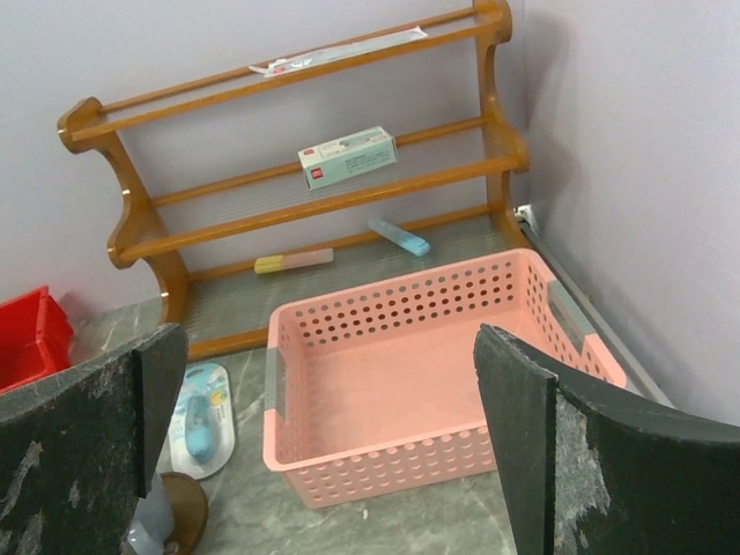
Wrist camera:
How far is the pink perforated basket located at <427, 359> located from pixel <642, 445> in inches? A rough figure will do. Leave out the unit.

20

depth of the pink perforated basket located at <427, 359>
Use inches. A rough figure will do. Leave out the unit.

22

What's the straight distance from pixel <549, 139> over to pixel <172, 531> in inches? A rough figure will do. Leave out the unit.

24

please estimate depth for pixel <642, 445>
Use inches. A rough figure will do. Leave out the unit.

3

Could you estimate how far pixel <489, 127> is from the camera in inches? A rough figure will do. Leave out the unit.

25

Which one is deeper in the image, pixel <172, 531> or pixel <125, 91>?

pixel <125, 91>

